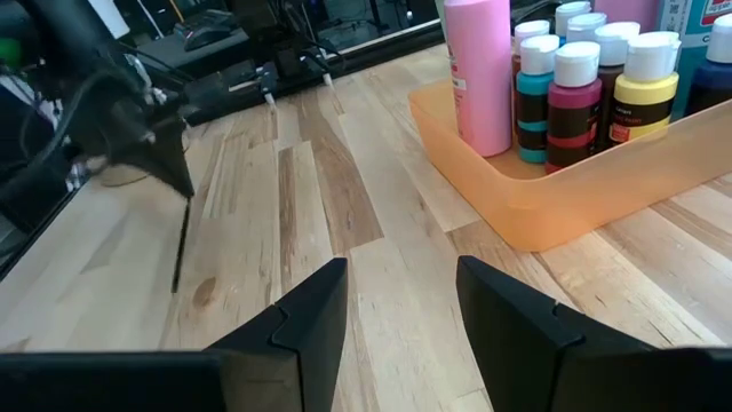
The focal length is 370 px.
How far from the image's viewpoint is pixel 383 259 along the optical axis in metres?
0.280

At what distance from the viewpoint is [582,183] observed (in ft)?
0.703

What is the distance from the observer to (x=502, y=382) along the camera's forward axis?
0.078 meters

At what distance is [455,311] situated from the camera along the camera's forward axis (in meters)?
0.228

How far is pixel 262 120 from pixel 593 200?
49.6 centimetres

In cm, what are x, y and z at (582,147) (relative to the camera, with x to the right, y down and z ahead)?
(15.5, -4.4, 27.2)

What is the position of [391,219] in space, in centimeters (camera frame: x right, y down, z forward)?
(1.6, 1.1, 31.5)

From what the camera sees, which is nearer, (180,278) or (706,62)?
(706,62)

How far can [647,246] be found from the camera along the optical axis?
230mm

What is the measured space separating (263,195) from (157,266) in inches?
4.80

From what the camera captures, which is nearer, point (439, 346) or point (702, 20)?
point (439, 346)

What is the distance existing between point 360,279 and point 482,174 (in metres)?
0.113

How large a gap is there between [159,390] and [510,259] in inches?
9.57

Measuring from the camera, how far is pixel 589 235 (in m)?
0.249

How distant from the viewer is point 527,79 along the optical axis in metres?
0.286

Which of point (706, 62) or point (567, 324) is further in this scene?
point (706, 62)

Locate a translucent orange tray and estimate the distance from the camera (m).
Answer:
(595, 182), 0.218 m

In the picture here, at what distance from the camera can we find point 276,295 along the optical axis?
0.278 meters
